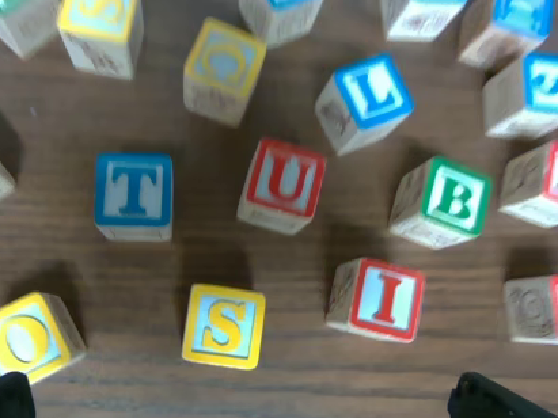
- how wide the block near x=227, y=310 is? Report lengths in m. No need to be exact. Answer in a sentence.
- For the block near x=227, y=310, the width is 0.03 m.
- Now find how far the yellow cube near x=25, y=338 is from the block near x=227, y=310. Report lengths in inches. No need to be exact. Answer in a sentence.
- The block near x=227, y=310 and the yellow cube near x=25, y=338 sit about 3 in from each other.
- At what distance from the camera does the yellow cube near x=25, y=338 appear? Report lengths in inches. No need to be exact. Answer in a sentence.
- The distance from the camera to the yellow cube near x=25, y=338 is 6 in.
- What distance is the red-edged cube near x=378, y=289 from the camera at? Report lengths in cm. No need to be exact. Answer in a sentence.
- From the lens, the red-edged cube near x=378, y=289 is about 18 cm away.
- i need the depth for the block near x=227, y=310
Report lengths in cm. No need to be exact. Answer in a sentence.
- The block near x=227, y=310 appears at a camera distance of 18 cm.
